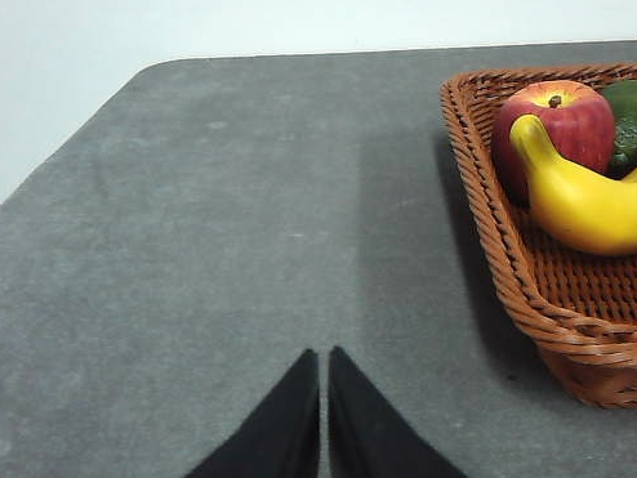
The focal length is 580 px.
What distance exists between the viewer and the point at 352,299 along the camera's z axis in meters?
0.317

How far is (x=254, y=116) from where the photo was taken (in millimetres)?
552

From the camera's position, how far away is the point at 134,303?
0.325m

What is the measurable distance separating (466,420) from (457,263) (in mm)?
111

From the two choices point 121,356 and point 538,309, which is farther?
point 121,356

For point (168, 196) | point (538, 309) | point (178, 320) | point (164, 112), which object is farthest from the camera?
point (164, 112)

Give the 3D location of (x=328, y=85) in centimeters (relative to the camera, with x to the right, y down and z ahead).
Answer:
(1.0, -16.2, 61.4)

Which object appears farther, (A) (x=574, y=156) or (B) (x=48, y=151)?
(B) (x=48, y=151)

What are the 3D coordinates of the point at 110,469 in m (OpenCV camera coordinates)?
(-0.083, 0.092, 0.238)

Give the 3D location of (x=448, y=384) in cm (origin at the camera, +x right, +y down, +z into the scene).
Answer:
(5.8, 6.6, 26.5)

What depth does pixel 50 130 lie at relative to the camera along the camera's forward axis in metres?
0.778

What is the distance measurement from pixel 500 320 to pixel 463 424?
0.069 metres

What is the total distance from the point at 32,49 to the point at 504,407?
27.83 inches

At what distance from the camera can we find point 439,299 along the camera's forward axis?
31.4 cm

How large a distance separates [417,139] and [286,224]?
160 millimetres

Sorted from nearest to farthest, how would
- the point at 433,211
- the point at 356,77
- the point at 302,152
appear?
the point at 433,211, the point at 302,152, the point at 356,77

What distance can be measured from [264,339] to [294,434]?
21.1 cm

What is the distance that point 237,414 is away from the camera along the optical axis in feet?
0.845

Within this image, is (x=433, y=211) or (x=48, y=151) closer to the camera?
(x=433, y=211)

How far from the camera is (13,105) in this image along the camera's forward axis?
2.496 ft

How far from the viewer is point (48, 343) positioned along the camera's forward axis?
0.303 metres

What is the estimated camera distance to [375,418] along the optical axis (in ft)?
0.301

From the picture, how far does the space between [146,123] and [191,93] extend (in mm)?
91
